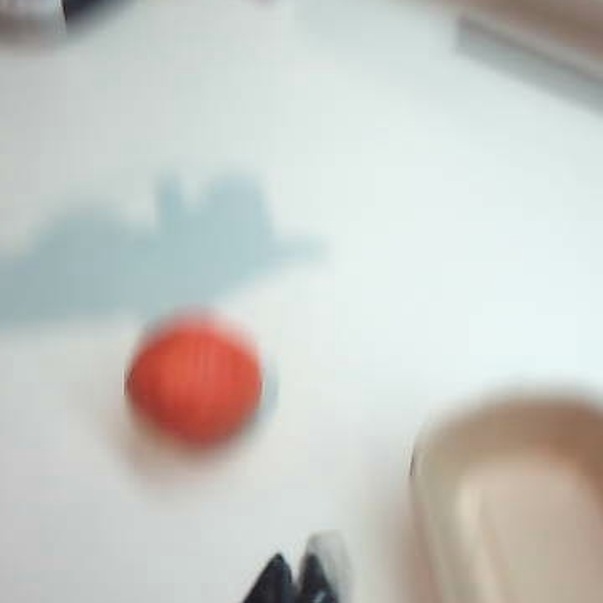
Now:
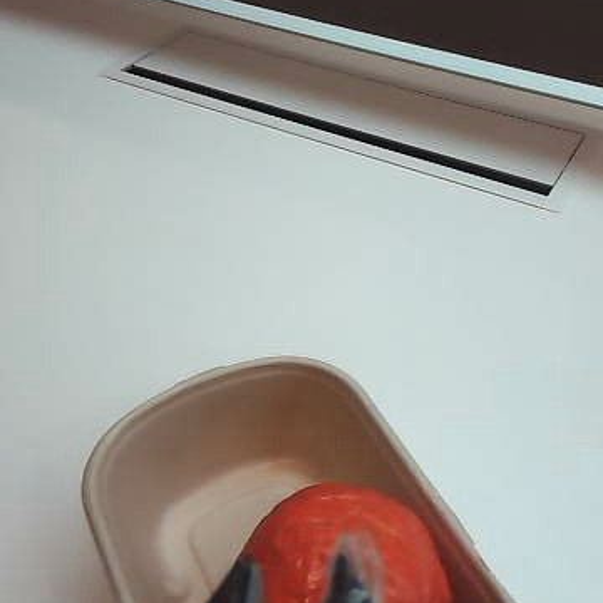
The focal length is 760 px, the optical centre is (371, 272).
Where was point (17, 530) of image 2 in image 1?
[358, 476]
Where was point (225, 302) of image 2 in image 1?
[525, 299]
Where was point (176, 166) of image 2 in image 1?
[492, 148]
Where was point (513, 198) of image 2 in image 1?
out of view
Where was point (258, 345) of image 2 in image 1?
[551, 348]
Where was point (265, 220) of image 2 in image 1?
[569, 216]
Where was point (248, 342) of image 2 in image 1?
[542, 344]
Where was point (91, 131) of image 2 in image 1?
[420, 103]
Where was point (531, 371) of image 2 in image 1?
out of view
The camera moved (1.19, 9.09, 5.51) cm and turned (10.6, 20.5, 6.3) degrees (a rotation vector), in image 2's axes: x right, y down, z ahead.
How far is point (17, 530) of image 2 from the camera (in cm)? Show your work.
Match in image 1: (358, 476)
Lens distortion: small
Without the rotation = (358, 476) rotated by (-10.6, -20.5, -6.3) degrees = (95, 676)
Disparity in y = 676 - 530 = 146 px
Pixels from centre = 676 - 272 = 404 px
Depth = (focal length * move down - pixels from centre * move ahead) / disparity = (760 * 9.09 - 404 * 5.51) / 146 = (6908.4 - 2226.04) / 146 = 4682.36 / 146 = 32.1 cm
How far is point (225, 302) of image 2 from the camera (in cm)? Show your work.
Match in image 1: (525, 299)
Lens distortion: small
Without the rotation = (525, 299) rotated by (-10.6, -20.5, -6.3) degrees = (260, 440)
Disparity in y = 440 - 302 = 138 px
Pixels from centre = 440 - 272 = 168 px
Depth = (focal length * move down - pixels from centre * move ahead) / disparity = (760 * 9.09 - 168 * 5.51) / 138 = (6908.4 - 925.68) / 138 = 5982.72 / 138 = 43.4 cm
